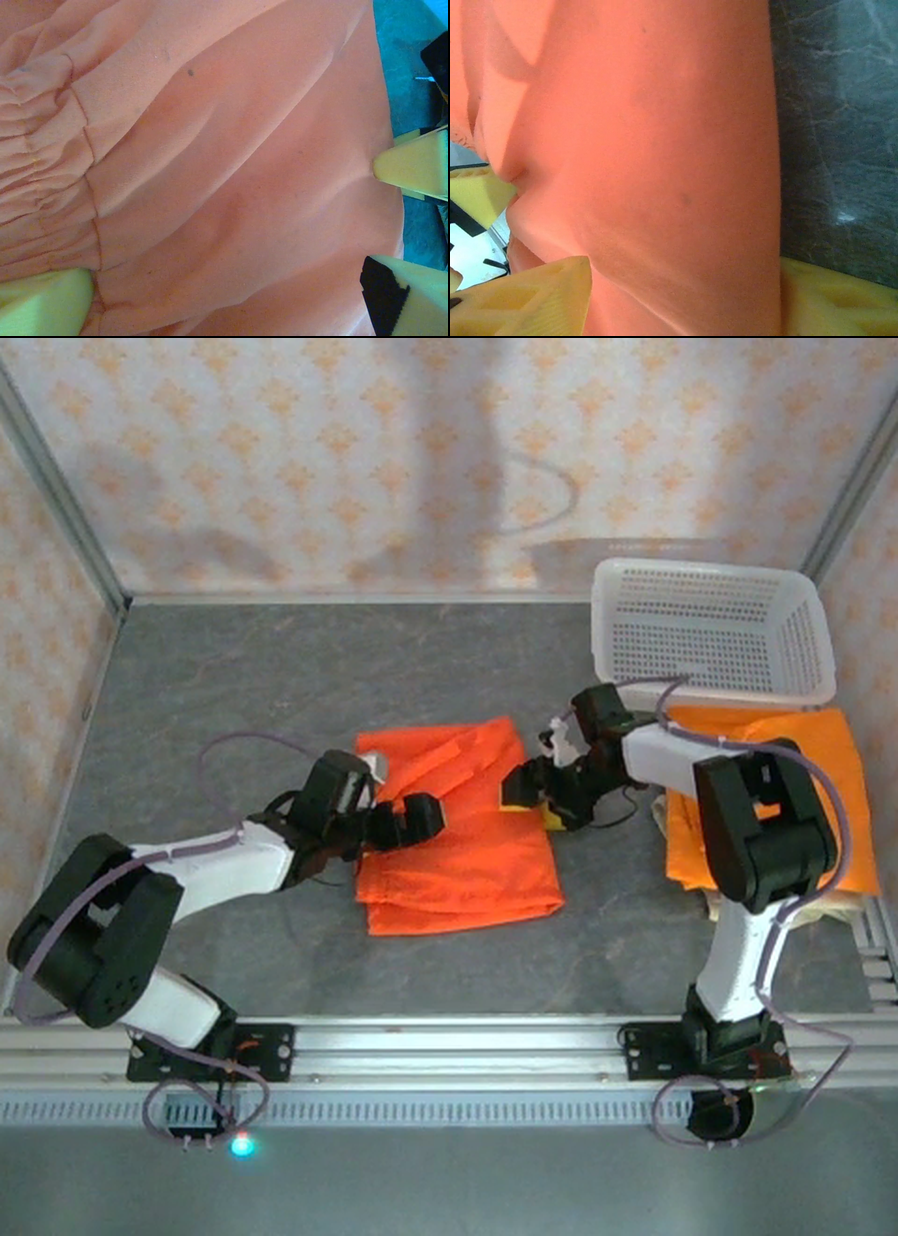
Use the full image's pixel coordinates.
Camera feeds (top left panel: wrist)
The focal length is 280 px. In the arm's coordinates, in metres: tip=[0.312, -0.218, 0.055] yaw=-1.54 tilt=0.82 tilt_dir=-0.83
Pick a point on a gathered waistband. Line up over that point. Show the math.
Gathered waistband: pixel (42, 175)
Spot straight below the gripper: (203, 262)
Offset right in the image ≈ -0.051 m
Offset up in the image ≈ 0.033 m
Image right, in the arm's axes = (cos(yaw), sin(yaw)) = (cos(-1.54), sin(-1.54)) = (0.031, -1.000)
Image up, in the arm's axes = (-sin(yaw), cos(yaw)) = (1.000, 0.031)
Move = offset right × image right + offset up × image up = -0.051 × (0.031, -1.000) + 0.033 × (1.000, 0.031) = (0.031, 0.052) m
Goal = tip + move = (0.312, -0.218) + (0.031, 0.052) = (0.343, -0.166) m
Length of the move = √(0.031² + 0.052²) = 0.061 m
Lined up already (within 0.02 m)? 0.061 ≥ 0.02, so no
